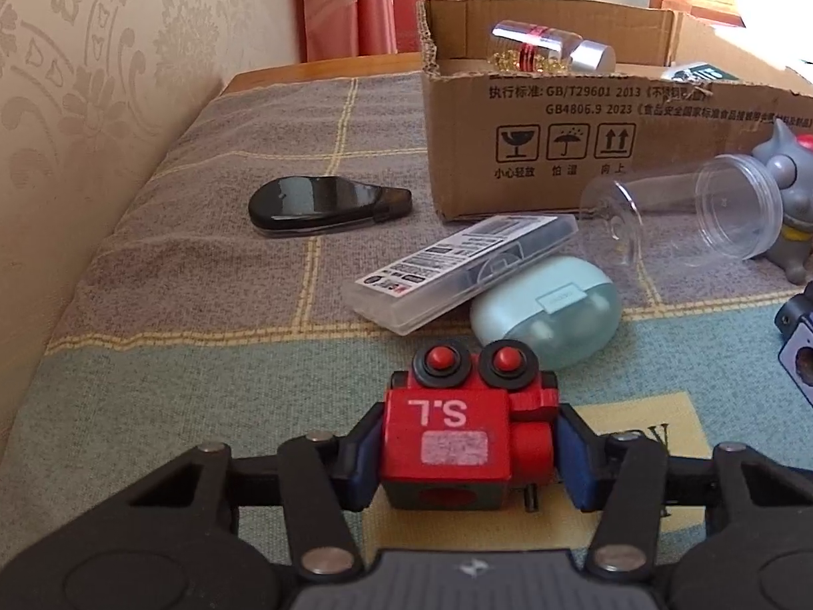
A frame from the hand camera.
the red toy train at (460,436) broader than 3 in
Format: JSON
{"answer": false}
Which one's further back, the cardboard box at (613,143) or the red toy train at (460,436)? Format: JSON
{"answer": "cardboard box"}
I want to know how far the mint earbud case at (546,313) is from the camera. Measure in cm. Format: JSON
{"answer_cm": 17.8}
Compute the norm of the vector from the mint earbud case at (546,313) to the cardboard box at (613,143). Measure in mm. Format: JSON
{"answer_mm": 104}
